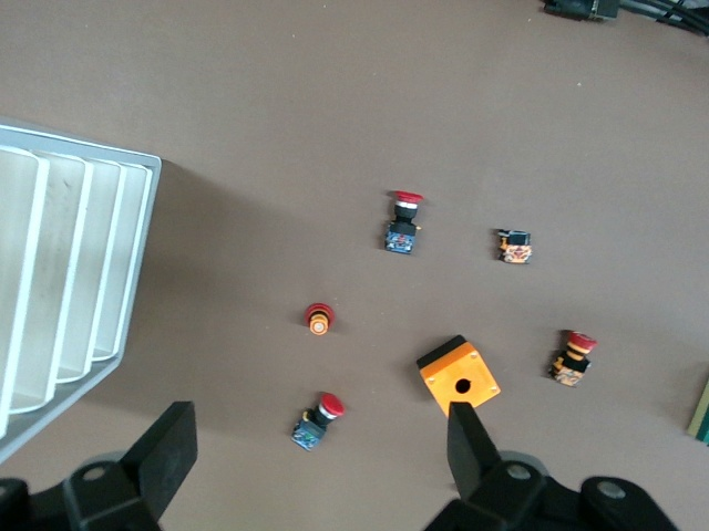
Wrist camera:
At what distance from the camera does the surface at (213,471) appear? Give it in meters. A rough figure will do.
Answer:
approx. 0.63 m
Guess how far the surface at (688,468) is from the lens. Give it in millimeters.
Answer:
approx. 684 mm
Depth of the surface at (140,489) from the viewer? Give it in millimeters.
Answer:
approx. 113 mm
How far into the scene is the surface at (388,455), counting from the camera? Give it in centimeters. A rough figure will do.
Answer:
approx. 64 cm
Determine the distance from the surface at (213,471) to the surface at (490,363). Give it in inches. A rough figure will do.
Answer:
approx. 17 in
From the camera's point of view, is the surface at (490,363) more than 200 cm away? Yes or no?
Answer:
no
